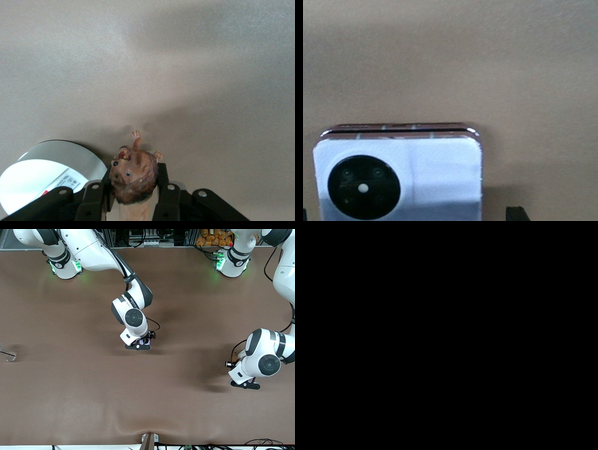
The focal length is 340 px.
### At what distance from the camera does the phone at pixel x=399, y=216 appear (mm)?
149 millimetres

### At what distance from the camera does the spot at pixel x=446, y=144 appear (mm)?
141 millimetres

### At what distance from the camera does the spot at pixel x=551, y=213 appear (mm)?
172 millimetres

